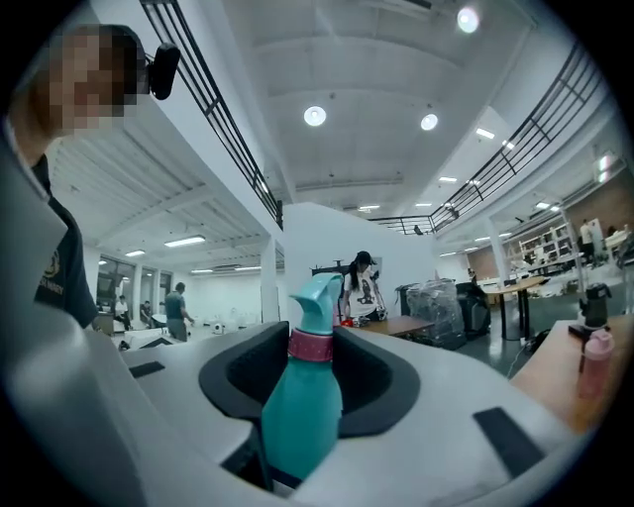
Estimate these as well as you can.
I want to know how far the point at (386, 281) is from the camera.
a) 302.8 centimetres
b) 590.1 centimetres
a

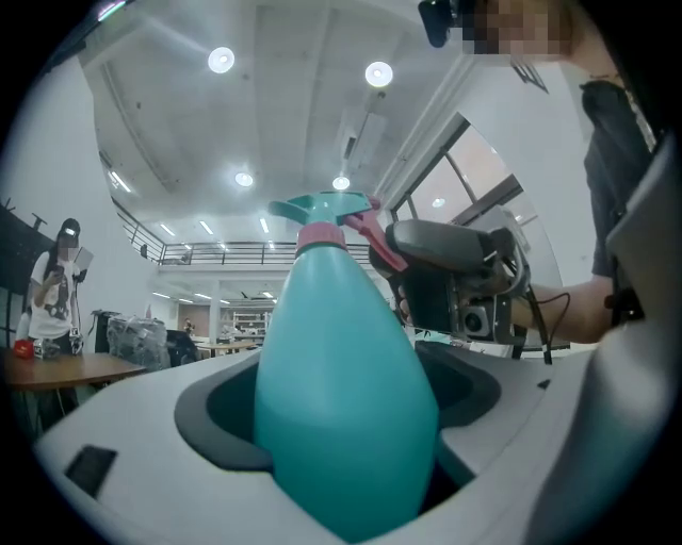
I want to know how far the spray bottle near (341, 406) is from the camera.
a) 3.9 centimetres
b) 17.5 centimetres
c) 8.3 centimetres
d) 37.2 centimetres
a

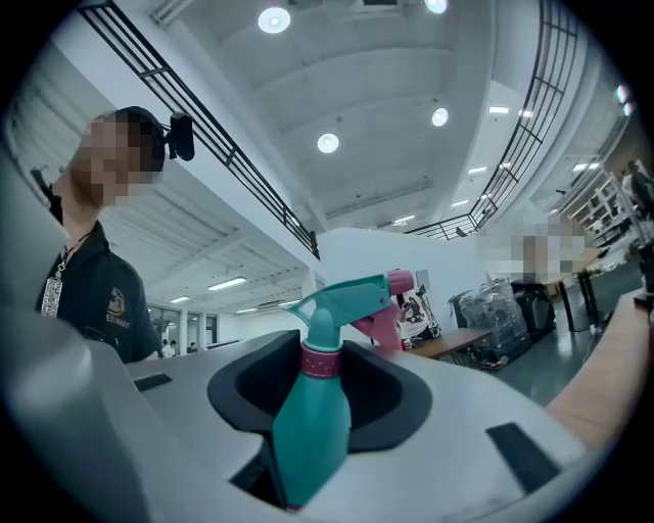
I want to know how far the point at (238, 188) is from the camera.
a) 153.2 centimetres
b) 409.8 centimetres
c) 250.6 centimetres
a

